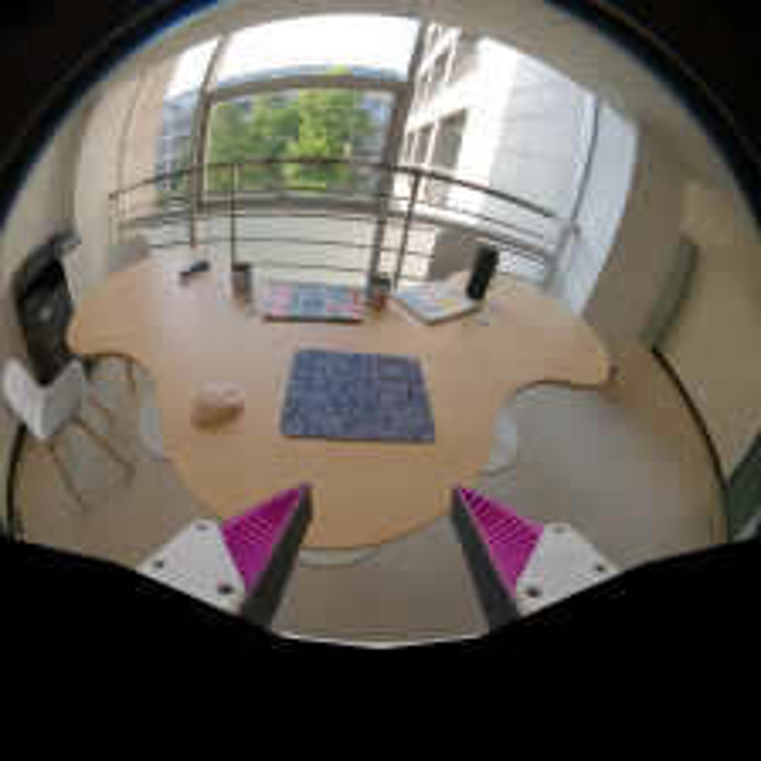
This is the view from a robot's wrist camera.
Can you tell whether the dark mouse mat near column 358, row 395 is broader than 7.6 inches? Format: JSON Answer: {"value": true}
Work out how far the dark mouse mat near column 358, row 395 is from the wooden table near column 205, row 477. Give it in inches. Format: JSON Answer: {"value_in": 13.7}
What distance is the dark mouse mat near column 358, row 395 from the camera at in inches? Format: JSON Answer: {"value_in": 24.4}
